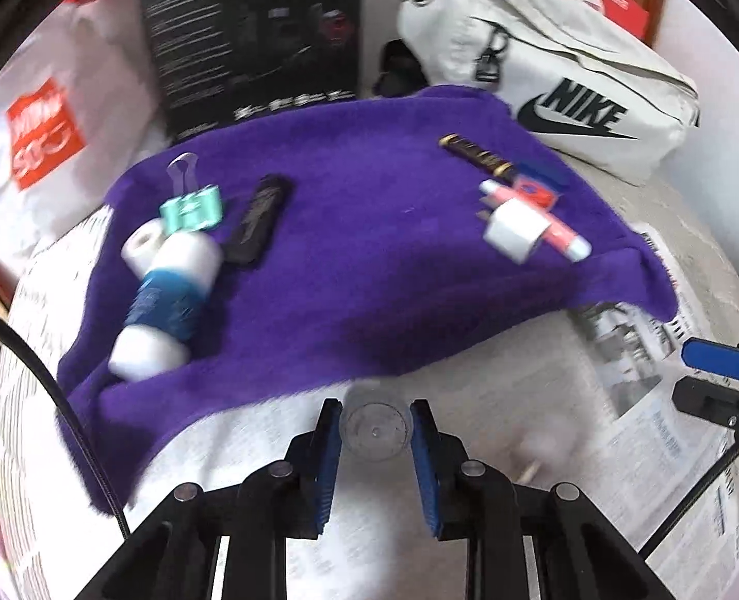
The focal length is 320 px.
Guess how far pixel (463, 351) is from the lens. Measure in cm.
It's 14.8 centimetres away.
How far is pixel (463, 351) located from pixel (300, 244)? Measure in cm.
Best guess: 10.8 centimetres.
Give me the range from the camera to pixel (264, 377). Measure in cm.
I'd say 11.2 centimetres.
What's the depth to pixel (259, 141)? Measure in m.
About 0.220 metres from the camera.
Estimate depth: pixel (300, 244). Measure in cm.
Roughly 17.9 centimetres from the viewpoint.
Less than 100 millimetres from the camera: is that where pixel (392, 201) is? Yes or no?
no
